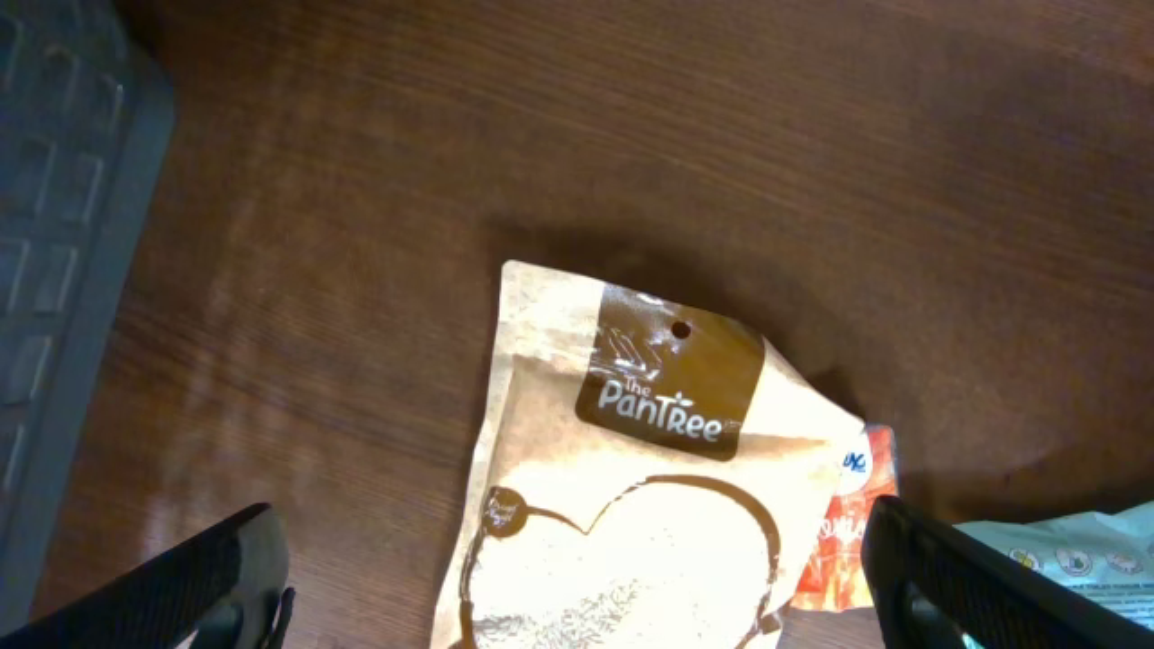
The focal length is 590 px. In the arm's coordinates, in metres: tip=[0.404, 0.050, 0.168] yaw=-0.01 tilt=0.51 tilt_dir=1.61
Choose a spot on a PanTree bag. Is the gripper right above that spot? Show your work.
PanTree bag: at (662, 442)
Where the gripper would land: (586, 422)
Error right in the image: about 0.032 m
Error up in the image: about -0.008 m
Image right, in the arm's axes = (cos(yaw), sin(yaw)) = (cos(-0.01), sin(-0.01)) = (1.000, -0.010)
Image up, in the arm's axes = (-sin(yaw), cos(yaw)) = (0.010, 1.000)
Move = error right * image right + error up * image up = 0.032 * (1.000, -0.010) + (-0.008) * (0.010, 1.000) = (0.032, -0.008) m
Goal = tip + move = (0.404, 0.050) + (0.032, -0.008) = (0.436, 0.042) m
Length of the move = sqrt(0.032^2 + (-0.008)^2) = 0.033 m
Lined up (within 0.02 m)? 0.033 >= 0.02, so no
